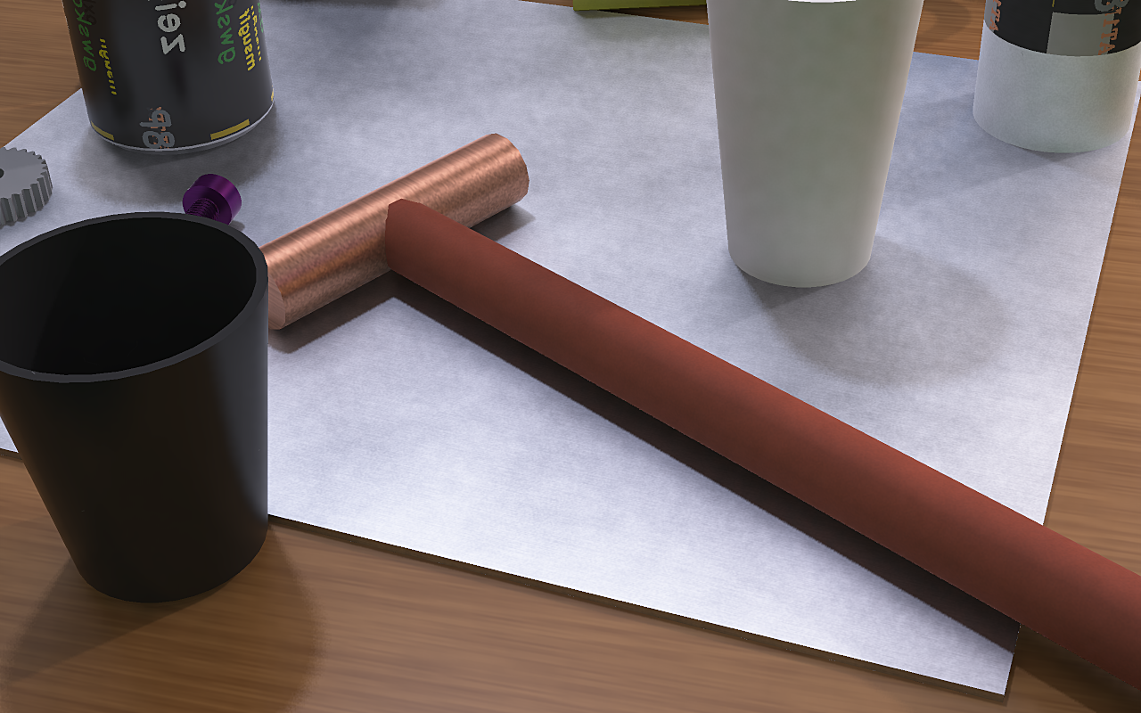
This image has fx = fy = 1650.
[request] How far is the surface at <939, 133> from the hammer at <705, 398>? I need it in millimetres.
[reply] 220 millimetres
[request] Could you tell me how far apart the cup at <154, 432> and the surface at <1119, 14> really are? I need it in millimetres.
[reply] 382 millimetres
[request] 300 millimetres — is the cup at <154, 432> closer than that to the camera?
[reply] nope
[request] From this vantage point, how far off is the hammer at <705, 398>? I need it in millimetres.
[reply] 474 millimetres
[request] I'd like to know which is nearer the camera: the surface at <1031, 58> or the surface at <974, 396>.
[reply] the surface at <974, 396>
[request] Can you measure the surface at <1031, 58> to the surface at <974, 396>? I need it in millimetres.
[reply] 165 millimetres
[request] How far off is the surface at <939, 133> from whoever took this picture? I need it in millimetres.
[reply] 641 millimetres
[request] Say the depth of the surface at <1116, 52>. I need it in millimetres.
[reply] 604 millimetres
